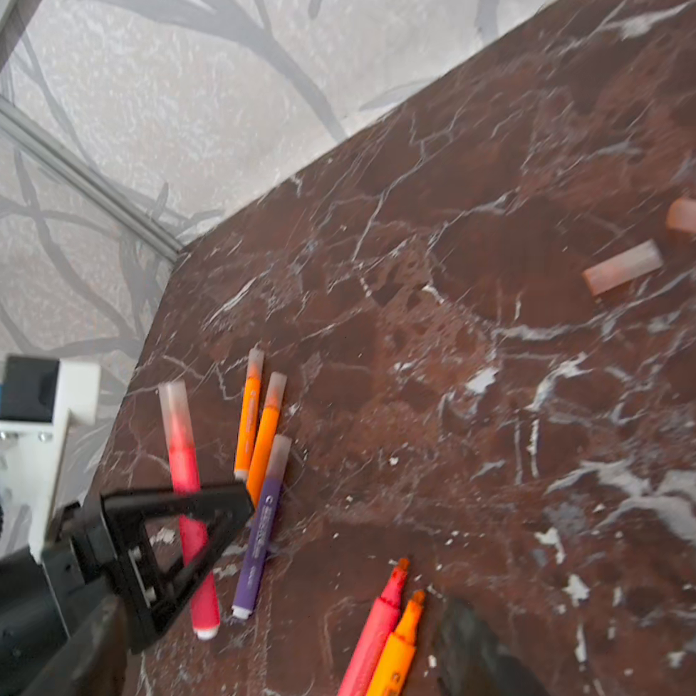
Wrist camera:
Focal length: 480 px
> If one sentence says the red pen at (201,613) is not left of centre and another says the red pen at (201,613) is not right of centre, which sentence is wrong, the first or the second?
the first
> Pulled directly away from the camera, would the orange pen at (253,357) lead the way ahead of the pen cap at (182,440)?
yes
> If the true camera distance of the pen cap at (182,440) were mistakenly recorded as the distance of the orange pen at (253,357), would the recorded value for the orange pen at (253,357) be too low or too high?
too low
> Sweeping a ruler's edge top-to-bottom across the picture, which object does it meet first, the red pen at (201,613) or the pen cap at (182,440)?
the pen cap
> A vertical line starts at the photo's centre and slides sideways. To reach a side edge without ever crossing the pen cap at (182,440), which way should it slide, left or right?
right
